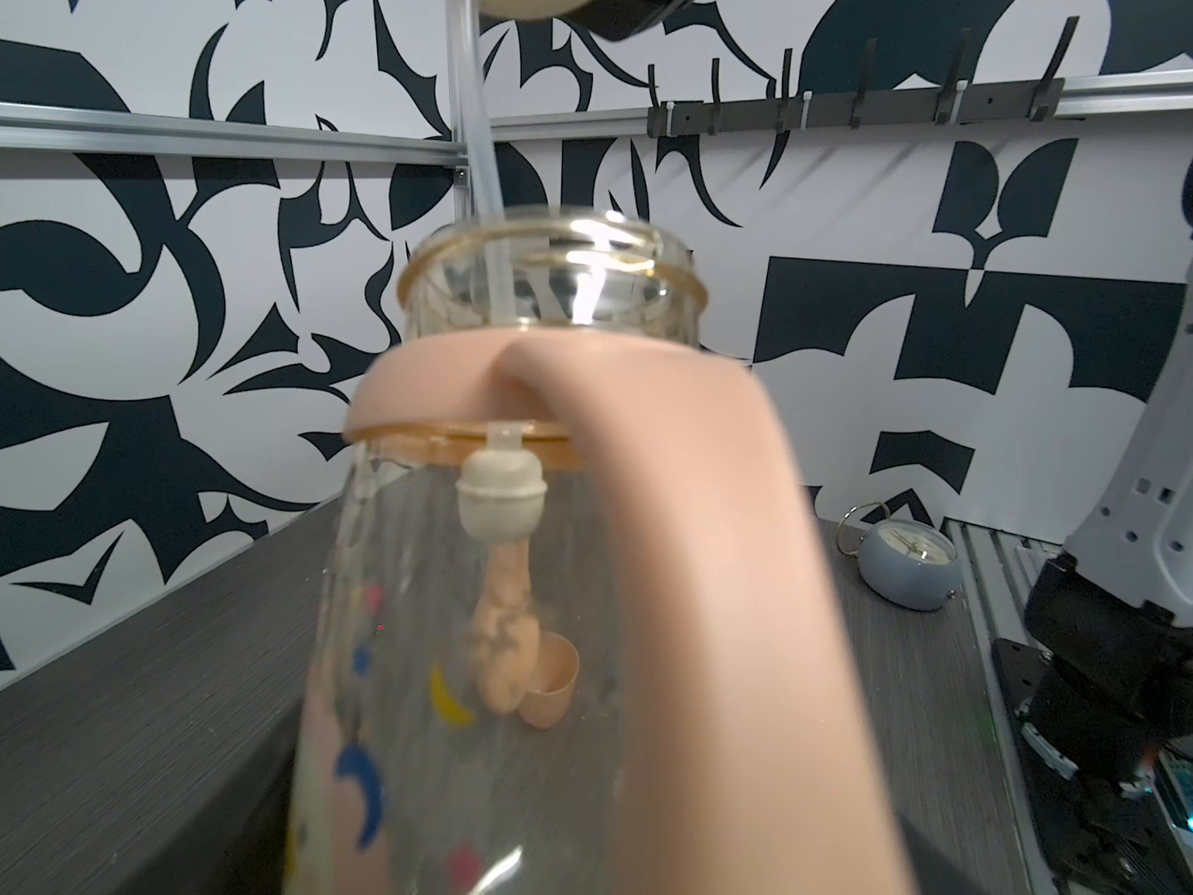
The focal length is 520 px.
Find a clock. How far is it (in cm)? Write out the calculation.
Position in the image: (905, 554)
Opposite edges: (880, 594), (916, 521)
Apparent size = sqrt((916 - 880)^2 + (594 - 521)^2) = 81 px
Physical size: about 8.6 cm
Distance = focal length * physical size / apparent size = 520 * 8.6 / 81 = 55.2 cm
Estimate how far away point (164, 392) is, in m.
0.53
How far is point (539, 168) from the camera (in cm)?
81.2
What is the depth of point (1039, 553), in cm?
59.7
